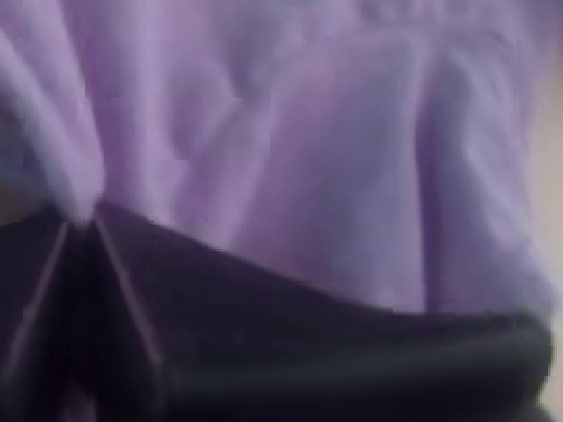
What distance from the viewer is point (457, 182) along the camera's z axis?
7.27 inches

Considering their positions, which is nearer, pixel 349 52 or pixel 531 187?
pixel 349 52

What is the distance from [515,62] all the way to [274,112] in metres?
0.10

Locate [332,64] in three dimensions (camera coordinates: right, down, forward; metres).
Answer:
(0.014, -0.039, 0.177)

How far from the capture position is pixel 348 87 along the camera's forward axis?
0.18m

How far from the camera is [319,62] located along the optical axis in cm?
17.5

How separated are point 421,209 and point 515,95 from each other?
0.06m

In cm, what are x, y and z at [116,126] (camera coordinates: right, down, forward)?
(-3.7, -1.9, 14.5)

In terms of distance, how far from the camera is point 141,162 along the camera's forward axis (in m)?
0.15

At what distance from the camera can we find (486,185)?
7.36 inches

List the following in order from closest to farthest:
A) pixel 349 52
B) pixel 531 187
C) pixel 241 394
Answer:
pixel 241 394 < pixel 349 52 < pixel 531 187

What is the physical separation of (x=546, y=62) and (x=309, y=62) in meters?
0.11

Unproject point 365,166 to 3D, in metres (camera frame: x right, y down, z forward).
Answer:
(0.022, -0.011, 0.175)

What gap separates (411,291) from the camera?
0.17 m

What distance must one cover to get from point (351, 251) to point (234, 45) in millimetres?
60

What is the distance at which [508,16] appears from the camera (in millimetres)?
217

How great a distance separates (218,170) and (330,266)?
0.123 feet

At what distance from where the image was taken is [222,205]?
0.16 metres

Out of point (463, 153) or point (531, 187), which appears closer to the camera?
point (463, 153)

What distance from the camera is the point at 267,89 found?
0.17 metres

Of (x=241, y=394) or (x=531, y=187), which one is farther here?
(x=531, y=187)

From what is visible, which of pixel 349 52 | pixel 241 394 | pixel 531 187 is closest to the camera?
pixel 241 394
